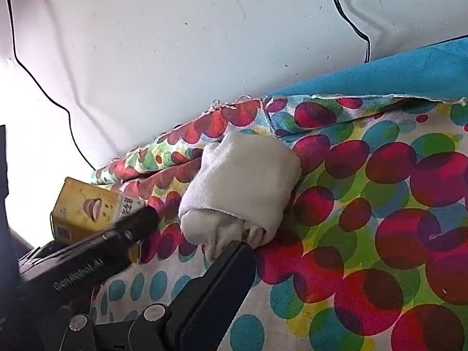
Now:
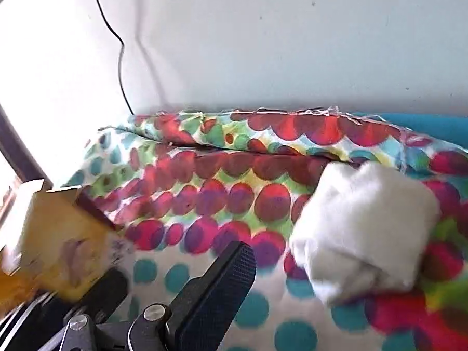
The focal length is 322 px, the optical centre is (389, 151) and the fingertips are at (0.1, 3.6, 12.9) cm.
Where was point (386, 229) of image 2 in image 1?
[235, 183]
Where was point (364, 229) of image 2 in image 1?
[217, 187]
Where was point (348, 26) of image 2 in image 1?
[217, 31]
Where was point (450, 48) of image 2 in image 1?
[302, 15]
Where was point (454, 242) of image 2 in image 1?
[325, 185]
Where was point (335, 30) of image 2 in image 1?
[208, 38]
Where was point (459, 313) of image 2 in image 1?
[327, 250]
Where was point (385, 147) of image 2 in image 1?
[258, 120]
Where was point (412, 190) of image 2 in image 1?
[263, 144]
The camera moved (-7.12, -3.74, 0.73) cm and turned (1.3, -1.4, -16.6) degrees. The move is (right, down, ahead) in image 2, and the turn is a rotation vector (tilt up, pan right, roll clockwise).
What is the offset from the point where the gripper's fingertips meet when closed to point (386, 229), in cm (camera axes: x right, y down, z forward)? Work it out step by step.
In image 1: (235, 183)
Lens distortion: too large to triangulate
Depth ≈ 13.8 cm
Right of the camera = (x − centre x) × depth ÷ focal length = (386 − 389) × 13.8 ÷ 322 = -0.1 cm
Down from the camera = (y − centre y) × depth ÷ focal length = (229 − 151) × 13.8 ÷ 322 = 3.3 cm
From the fingertips = (right, down, depth) − fingertips = (-0.1, 3.3, 13.8) − (0.1, 3.6, 12.9) = (-0.2, -0.3, 0.9) cm
Would the fingertips close on that exact spot? maybe
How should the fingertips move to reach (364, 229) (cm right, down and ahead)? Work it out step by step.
In image 1: (217, 187)
Lens distortion: too large to triangulate
Depth ≈ 13.6 cm
Right of the camera = (x − centre x) × depth ÷ focal length = (364 − 389) × 13.6 ÷ 322 = -1.1 cm
Down from the camera = (y − centre y) × depth ÷ focal length = (229 − 151) × 13.6 ÷ 322 = 3.3 cm
From the fingertips = (right, down, depth) − fingertips = (-1.1, 3.3, 13.6) − (0.1, 3.6, 12.9) = (-1.2, -0.3, 0.7) cm
Would the fingertips close on that exact spot? maybe
